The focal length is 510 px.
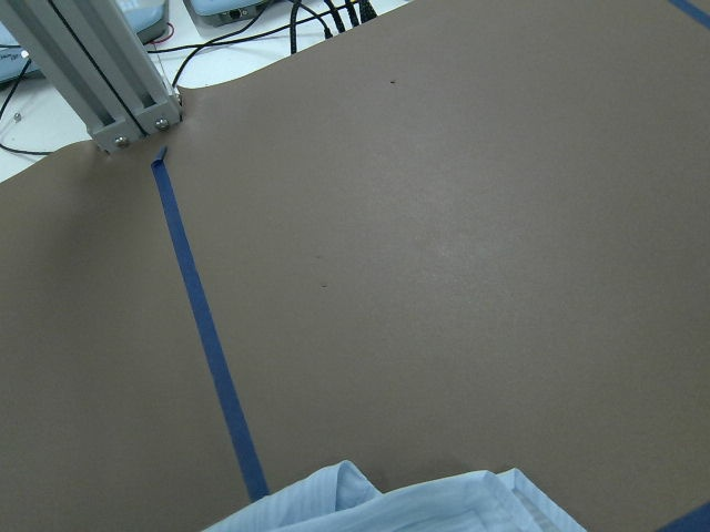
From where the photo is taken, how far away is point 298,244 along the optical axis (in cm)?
32.6

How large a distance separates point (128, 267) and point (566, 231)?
27.8 centimetres

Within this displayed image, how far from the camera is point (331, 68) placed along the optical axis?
0.408 metres

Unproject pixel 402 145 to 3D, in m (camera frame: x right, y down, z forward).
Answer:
(0.032, -0.082, 0.354)

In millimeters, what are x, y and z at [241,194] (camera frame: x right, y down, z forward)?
(-80, -49, 356)

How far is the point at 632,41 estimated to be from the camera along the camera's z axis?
0.366 meters

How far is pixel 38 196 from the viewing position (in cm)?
39.0

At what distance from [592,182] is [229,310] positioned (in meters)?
0.234

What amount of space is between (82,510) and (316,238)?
0.195 m

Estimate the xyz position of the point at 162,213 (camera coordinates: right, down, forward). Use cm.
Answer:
(-13.6, -3.6, 36.0)

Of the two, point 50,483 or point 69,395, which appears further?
point 69,395

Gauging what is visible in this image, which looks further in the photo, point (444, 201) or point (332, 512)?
point (444, 201)

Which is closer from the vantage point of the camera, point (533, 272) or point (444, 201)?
point (533, 272)

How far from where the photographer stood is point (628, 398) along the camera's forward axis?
0.806 ft

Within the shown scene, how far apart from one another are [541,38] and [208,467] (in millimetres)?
368

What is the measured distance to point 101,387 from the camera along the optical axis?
0.299m

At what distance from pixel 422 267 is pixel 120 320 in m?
0.190

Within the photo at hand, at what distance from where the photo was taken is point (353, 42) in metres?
0.419

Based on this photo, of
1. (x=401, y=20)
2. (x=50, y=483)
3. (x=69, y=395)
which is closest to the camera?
(x=50, y=483)

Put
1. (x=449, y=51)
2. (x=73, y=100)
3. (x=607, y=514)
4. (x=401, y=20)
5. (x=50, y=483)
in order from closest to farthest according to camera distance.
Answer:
(x=607, y=514) < (x=50, y=483) < (x=73, y=100) < (x=449, y=51) < (x=401, y=20)

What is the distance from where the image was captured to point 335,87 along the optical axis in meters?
0.396

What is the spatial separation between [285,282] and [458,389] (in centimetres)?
12.1

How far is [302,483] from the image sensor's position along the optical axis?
24.5 cm
